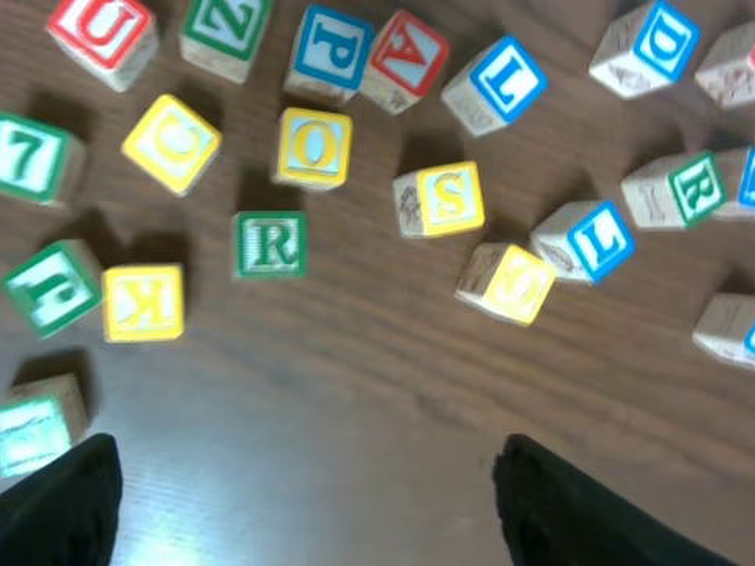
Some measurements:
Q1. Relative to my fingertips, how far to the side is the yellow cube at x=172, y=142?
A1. The lateral move that lines the hand up with the yellow cube at x=172, y=142 is 0.05 metres to the left.

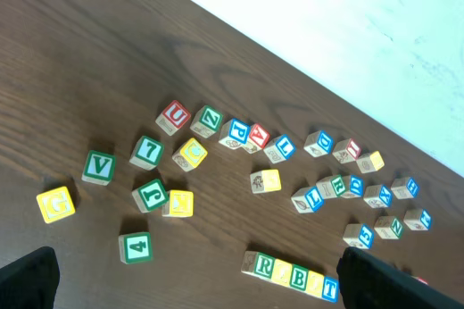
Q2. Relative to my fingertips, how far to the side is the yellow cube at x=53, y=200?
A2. The lateral move that lines the hand up with the yellow cube at x=53, y=200 is 0.15 metres to the left.

